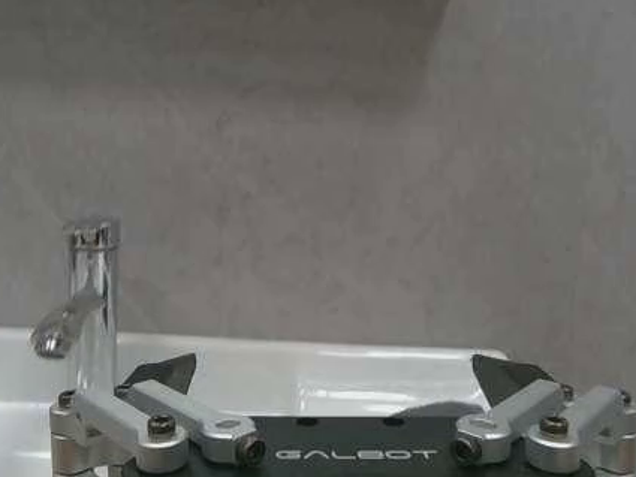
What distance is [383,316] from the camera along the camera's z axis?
604 mm

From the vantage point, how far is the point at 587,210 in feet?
2.01

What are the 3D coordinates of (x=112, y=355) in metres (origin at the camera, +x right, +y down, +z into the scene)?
(-0.181, 0.103, 0.509)

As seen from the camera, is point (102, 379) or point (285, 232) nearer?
point (102, 379)

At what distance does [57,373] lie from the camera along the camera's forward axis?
55.0 centimetres

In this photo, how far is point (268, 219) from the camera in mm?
582

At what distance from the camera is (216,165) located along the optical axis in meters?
0.57

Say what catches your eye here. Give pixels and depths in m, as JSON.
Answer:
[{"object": "chrome tap", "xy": [93, 302], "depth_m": 0.478}]

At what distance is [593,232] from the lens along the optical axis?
617 millimetres

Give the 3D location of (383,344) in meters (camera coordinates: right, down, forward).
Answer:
(0.068, 0.111, 0.607)

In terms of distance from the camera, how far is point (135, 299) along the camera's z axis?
1.897ft

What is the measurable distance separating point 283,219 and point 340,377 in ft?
0.55

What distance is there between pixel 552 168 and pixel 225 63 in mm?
351

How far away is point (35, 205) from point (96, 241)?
5.06 inches

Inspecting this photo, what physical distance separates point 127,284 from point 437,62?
0.38 metres

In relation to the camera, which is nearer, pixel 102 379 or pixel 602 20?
pixel 102 379

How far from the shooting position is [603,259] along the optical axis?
621 mm
